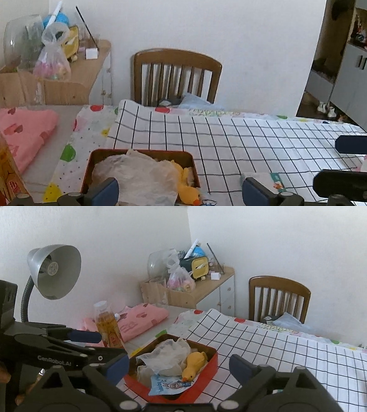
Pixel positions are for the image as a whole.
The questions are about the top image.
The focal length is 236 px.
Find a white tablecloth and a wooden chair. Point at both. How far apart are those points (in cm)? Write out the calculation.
White tablecloth: pixel (246, 142), depth ≈ 59.2 cm
Wooden chair: pixel (177, 76), depth ≈ 127.5 cm
Offset across the image ≈ 36.7 cm
Depth offset = 127.5 - 59.2 = 68.3 cm
Total distance = √(offset across the image² + depth offset²) = √(36.7² + 68.3²) = 77.5 cm
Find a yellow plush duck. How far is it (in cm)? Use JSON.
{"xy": [188, 192], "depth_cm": 33.8}
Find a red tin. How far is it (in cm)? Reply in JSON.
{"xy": [139, 154], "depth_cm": 40.1}
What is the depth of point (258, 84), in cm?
144.0
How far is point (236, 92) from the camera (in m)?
1.448
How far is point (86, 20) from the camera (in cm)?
107.5
